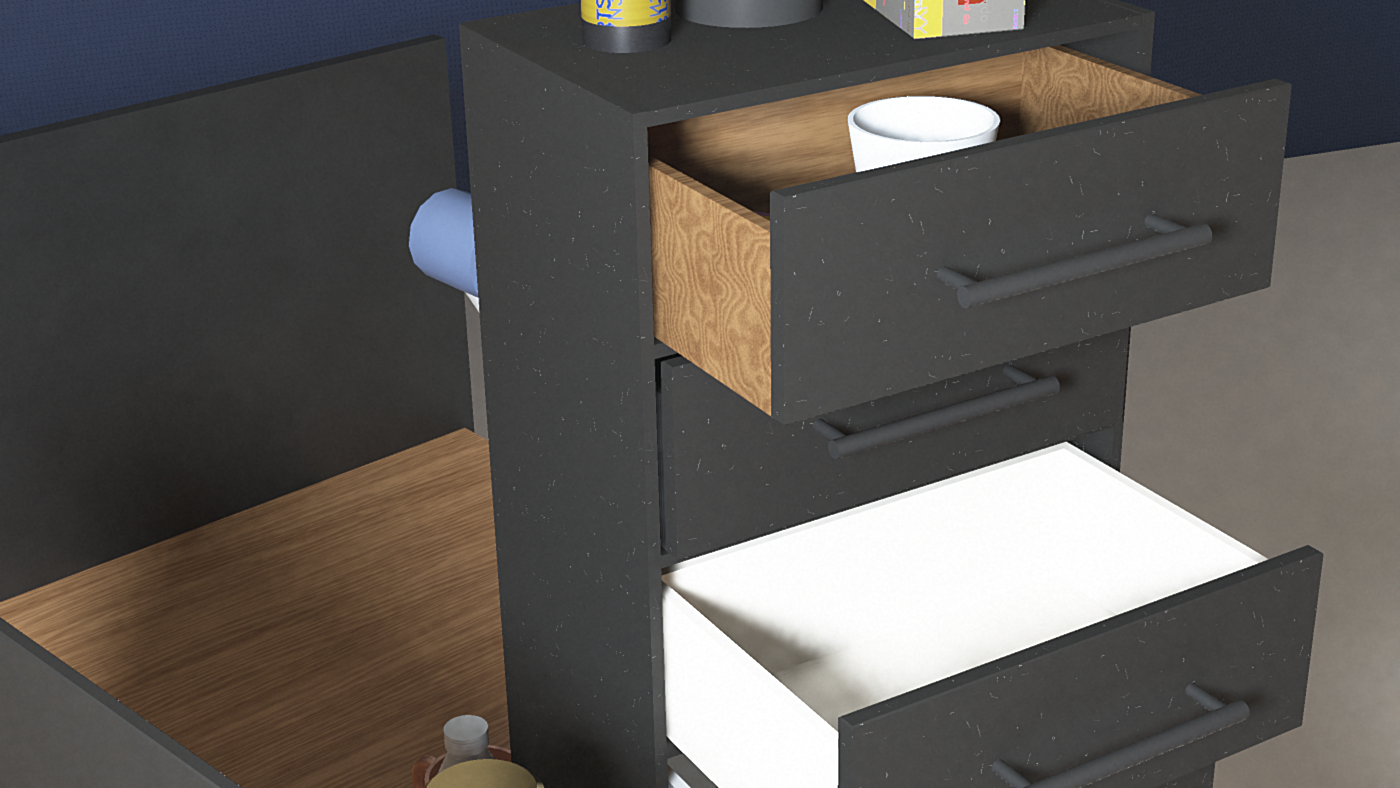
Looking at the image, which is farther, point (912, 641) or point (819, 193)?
point (912, 641)

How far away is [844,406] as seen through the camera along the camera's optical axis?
1017mm

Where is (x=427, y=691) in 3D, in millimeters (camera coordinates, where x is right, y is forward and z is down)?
(-231, 1744, 252)

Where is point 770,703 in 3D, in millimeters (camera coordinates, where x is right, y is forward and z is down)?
(37, 1089, 164)

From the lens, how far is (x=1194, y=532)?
4.060 ft

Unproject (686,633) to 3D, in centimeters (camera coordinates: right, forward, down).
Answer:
(-0.8, 115.9, 13.5)

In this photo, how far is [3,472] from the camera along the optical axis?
6.077 feet

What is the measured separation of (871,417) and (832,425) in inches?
1.06

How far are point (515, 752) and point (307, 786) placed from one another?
29.0 centimetres

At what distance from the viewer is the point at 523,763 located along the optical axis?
1401 mm

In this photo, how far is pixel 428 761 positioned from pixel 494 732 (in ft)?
0.529

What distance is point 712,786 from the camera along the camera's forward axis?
4.488 feet

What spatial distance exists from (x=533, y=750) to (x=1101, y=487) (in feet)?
1.359

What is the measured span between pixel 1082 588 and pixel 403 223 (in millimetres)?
949

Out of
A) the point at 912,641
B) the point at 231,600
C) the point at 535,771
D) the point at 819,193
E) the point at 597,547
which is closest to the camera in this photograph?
the point at 819,193

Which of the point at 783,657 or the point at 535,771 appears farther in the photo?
the point at 535,771

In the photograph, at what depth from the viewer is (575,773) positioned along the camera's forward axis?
132.1 centimetres

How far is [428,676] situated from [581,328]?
2.278ft

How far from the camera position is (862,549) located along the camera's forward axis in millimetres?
1270

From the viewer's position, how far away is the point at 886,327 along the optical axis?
1.012 meters

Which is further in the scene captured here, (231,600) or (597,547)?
(231,600)

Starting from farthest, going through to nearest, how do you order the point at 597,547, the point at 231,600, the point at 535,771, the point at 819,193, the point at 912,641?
the point at 231,600 → the point at 535,771 → the point at 912,641 → the point at 597,547 → the point at 819,193

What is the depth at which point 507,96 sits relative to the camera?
116.4 cm
